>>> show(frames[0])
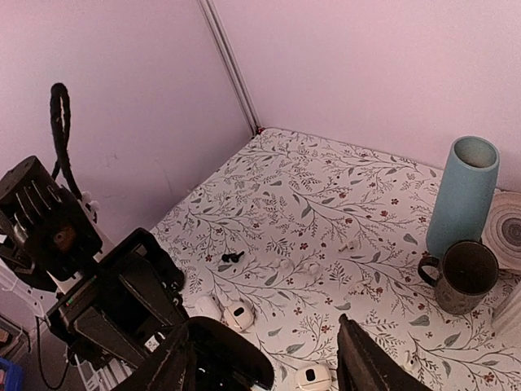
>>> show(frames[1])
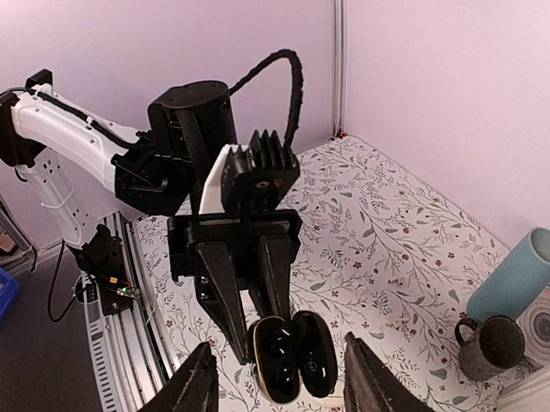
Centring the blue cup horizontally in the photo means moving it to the left.
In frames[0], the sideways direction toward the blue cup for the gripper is right.
